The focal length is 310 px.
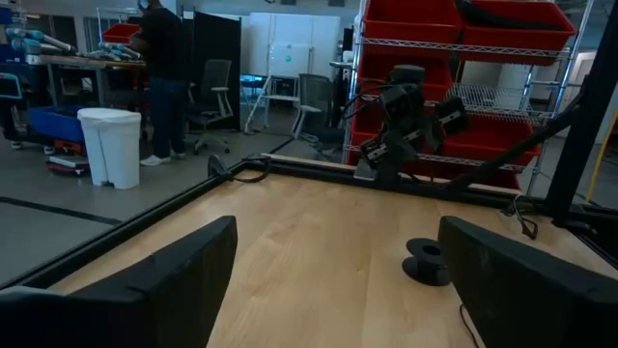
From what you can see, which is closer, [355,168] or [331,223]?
[331,223]

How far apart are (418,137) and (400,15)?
1.708 m

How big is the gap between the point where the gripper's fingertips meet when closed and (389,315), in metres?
0.291

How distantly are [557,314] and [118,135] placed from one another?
2.832 m

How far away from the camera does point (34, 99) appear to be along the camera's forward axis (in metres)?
3.034

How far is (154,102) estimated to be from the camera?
3.023m

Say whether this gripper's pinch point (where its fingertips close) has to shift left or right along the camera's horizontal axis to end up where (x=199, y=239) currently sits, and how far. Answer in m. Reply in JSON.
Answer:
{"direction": "left", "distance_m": 0.041}

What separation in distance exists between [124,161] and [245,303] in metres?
2.604

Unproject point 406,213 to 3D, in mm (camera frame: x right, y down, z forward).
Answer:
(194, 75, 638)

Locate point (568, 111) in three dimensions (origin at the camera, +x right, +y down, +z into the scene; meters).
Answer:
(0.529, -0.133, 0.635)

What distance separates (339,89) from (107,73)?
8.092 feet

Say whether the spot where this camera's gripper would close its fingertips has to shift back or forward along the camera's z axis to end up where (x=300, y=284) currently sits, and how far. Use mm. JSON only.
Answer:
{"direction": "forward", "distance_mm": 282}

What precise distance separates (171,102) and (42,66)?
1256 mm

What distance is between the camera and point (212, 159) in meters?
0.741

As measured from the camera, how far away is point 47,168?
9.378 feet

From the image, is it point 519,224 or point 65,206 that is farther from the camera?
point 65,206

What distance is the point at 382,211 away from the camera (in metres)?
0.639

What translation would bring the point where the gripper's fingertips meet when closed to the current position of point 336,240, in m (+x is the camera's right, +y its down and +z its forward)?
(0.031, 0.084, 0.398)

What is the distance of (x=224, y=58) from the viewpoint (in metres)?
4.078

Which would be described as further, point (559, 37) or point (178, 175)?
point (178, 175)

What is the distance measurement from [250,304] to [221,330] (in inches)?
1.77

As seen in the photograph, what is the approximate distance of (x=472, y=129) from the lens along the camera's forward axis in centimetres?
206.8

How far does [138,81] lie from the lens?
11.690 ft

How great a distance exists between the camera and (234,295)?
36.2cm

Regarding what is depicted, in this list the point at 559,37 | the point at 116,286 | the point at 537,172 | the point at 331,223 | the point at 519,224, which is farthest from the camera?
the point at 537,172

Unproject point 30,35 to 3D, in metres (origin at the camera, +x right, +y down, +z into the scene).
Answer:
(-2.639, -1.328, 2.916)

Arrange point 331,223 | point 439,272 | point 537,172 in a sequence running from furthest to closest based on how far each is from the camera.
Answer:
point 537,172 > point 331,223 > point 439,272
